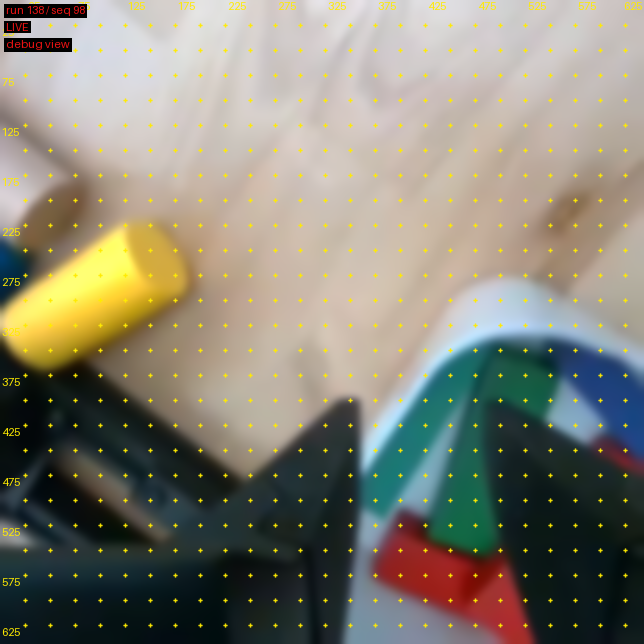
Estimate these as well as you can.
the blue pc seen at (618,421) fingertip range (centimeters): 9.0
